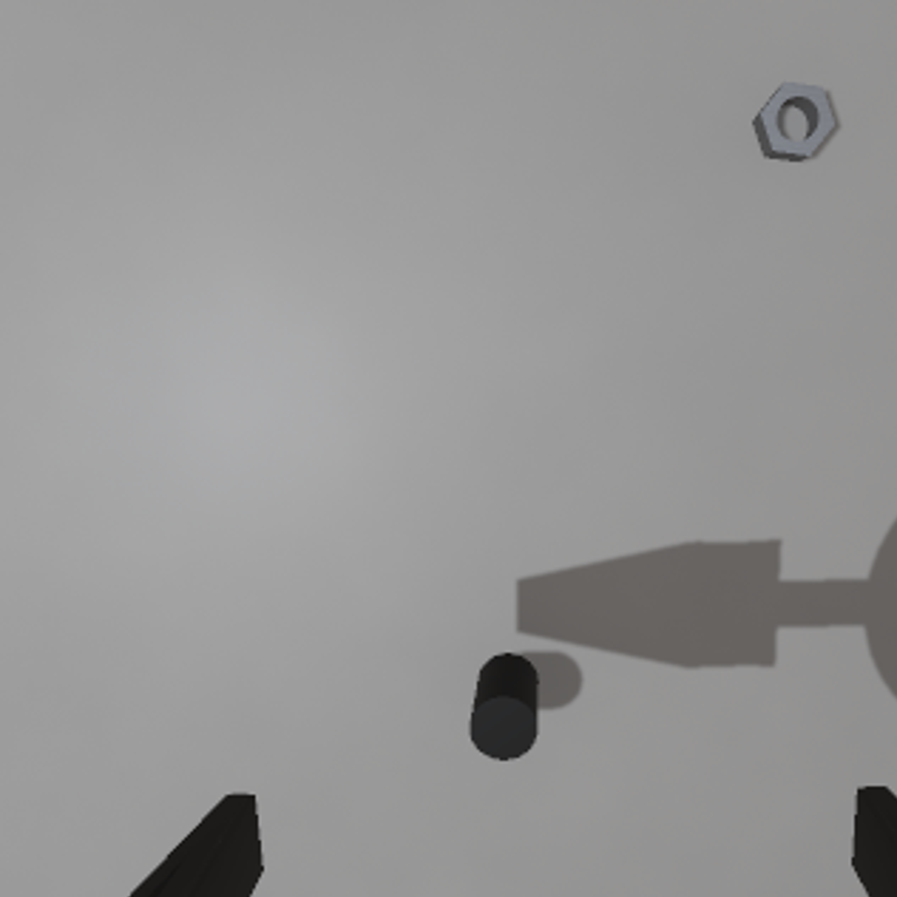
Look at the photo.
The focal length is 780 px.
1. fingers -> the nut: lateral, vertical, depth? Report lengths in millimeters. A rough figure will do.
Right by 64 mm, then up by 130 mm, then forward by 97 mm
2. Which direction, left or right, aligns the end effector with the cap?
Left
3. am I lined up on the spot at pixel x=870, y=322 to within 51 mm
No
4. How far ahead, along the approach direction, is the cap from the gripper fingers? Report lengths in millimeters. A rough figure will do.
69 mm
